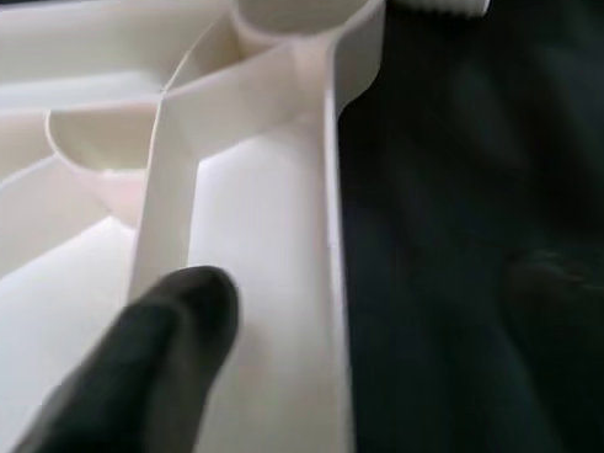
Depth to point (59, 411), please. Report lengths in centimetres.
5.9 cm
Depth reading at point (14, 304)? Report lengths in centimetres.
16.3 cm
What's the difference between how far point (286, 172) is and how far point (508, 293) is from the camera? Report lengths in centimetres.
7.5 cm
